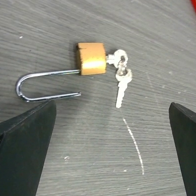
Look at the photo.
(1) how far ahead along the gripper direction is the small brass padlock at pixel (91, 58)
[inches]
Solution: 1.9
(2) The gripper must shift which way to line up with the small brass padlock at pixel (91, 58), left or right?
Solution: left
